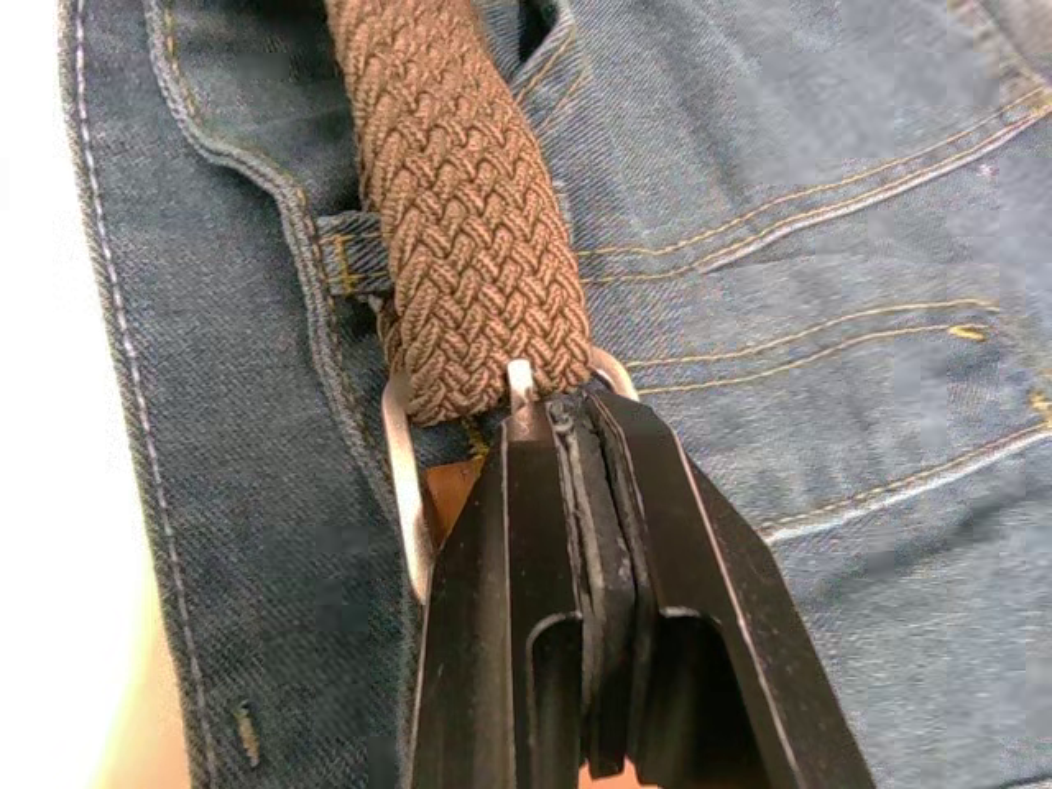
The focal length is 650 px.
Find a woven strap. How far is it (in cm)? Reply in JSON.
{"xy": [461, 216], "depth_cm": 9.5}
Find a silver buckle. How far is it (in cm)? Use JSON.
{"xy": [405, 467], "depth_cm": 9.9}
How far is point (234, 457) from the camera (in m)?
0.111
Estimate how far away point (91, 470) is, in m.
0.112
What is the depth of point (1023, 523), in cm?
15.5
